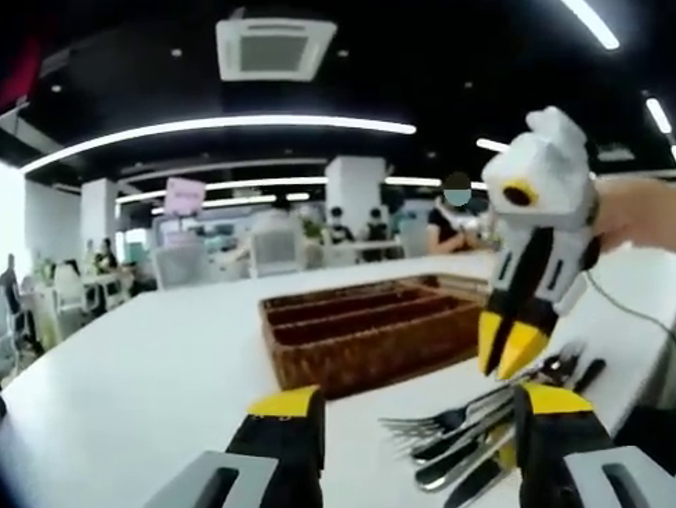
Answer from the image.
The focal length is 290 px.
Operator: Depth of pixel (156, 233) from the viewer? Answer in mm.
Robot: Depth: 3296 mm.
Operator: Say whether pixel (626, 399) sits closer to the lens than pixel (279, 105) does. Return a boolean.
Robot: true
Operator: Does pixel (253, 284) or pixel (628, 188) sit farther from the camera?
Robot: Pixel (253, 284), I'd say.
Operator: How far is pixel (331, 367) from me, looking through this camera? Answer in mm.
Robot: Somewhere near 246 mm.
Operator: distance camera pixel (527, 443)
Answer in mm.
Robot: Pixel (527, 443) sits about 65 mm away.
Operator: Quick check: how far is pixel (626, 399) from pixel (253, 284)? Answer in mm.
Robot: Around 1027 mm, point to point.
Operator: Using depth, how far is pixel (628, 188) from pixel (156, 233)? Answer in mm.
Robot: Roughly 4111 mm.
